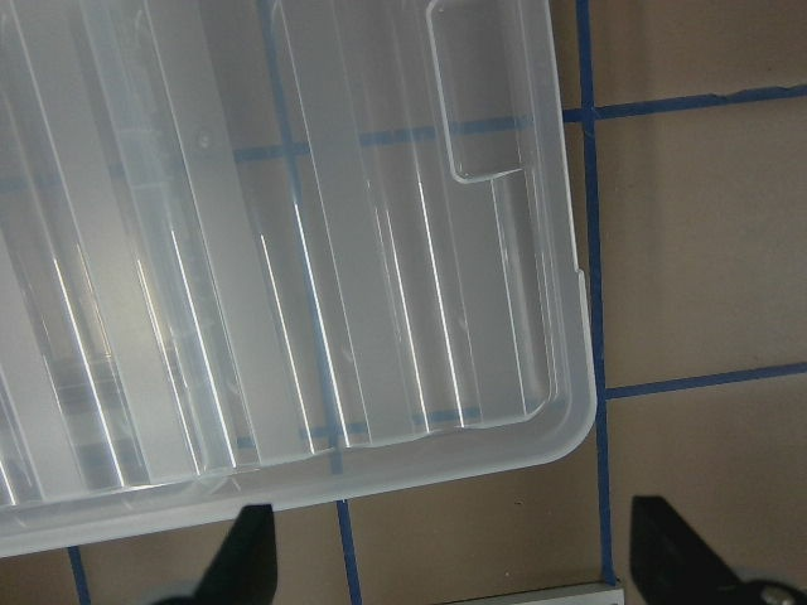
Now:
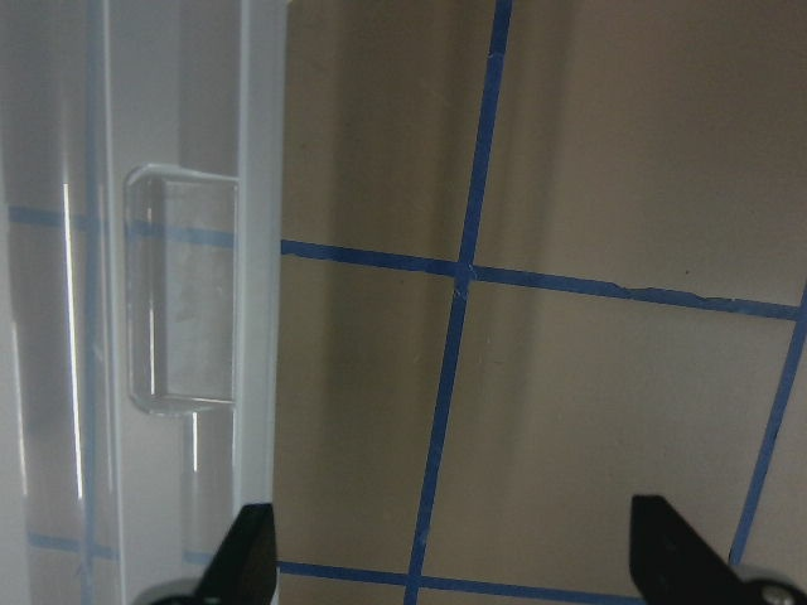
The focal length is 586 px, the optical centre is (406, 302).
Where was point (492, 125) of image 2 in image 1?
out of view
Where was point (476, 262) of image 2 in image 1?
[596, 104]
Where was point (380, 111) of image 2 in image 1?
out of view
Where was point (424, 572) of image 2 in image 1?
[608, 385]
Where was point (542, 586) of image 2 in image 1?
[708, 373]
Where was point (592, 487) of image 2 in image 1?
[731, 275]
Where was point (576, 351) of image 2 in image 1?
[693, 159]
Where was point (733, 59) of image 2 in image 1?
out of view
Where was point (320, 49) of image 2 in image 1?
out of view
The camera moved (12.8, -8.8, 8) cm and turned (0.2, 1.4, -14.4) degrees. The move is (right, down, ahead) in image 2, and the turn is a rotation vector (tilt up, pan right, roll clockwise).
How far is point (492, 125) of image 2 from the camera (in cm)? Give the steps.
Same point in image 1: out of view, so can't triangulate
Depth ≈ 37.3 cm
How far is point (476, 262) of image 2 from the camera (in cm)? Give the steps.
Same point in image 1: (596, 104)
Lens distortion: small
With the camera's turn undone = (596, 104) rotated by (-0.2, -1.4, 14.4) degrees = (623, 159)
Disparity in x = 623 - 476 = 147 px
Pixels from centre = 623 - 406 = 217 px
Depth = (focal length × move right - pixels from centre × move ahead) / disparity = (586 × 12.8 - 217 × 8) / 147 = (7500.8 - 1736) / 147 = 5764.8 / 147 = 39.2 cm
